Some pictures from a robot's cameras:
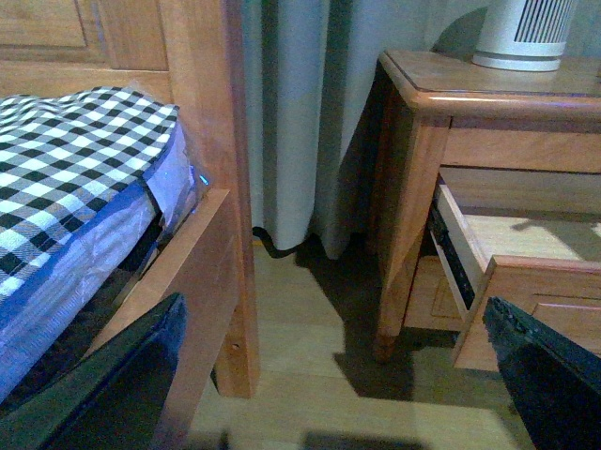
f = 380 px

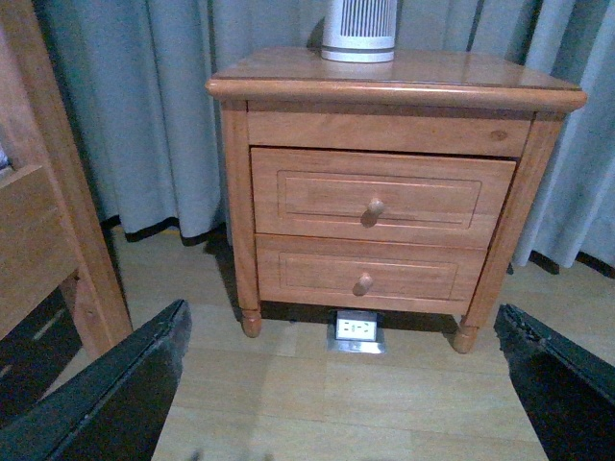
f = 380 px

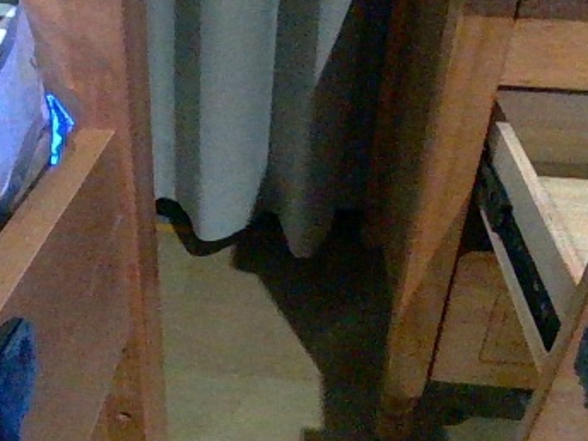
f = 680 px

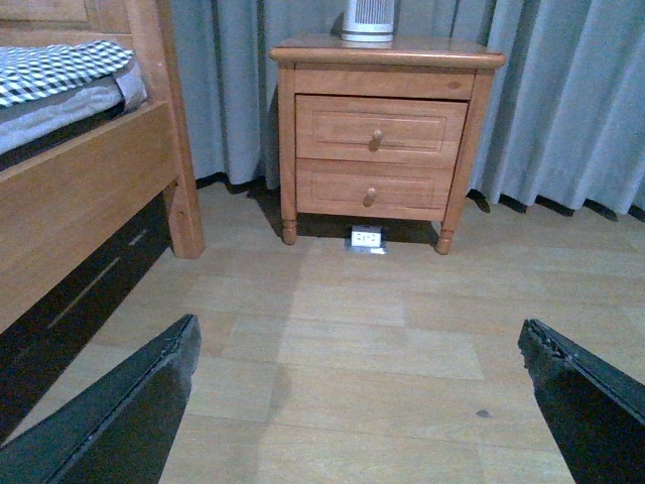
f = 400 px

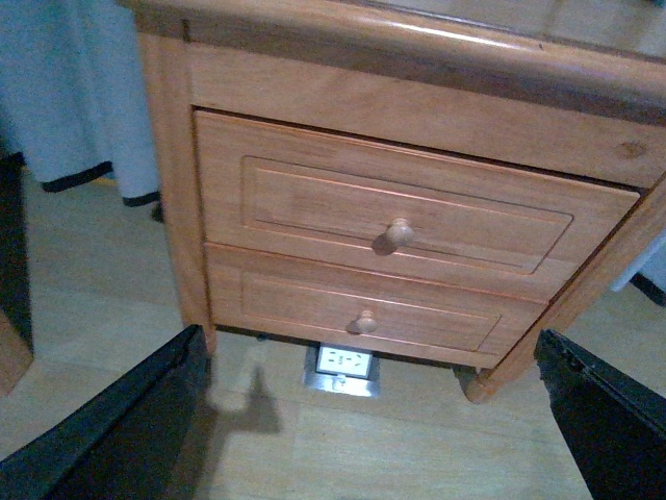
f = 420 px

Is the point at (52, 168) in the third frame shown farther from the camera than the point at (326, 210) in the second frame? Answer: No
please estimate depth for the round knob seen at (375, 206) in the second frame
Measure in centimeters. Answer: 52.4
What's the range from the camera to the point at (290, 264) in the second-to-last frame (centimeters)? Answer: 103.9
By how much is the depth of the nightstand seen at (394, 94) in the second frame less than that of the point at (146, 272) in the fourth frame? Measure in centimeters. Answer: 56.1
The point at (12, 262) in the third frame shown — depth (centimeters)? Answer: 29.0
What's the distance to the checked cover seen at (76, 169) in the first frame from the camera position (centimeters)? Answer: 24.9
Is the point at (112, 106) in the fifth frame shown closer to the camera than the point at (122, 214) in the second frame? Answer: Yes
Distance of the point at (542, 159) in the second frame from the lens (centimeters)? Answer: 47.3
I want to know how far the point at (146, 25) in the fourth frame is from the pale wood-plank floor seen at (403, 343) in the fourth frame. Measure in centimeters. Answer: 76.3
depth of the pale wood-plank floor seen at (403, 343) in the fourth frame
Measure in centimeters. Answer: 80.0
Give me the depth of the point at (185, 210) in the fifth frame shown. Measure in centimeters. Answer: 38.8
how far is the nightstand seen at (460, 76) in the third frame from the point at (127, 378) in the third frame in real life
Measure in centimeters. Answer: 33.6
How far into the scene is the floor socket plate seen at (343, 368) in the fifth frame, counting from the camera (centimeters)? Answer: 62.4
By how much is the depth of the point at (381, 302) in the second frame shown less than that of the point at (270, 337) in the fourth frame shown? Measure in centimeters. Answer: 18.5
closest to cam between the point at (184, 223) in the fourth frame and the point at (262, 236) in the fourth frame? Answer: point at (184, 223) in the fourth frame
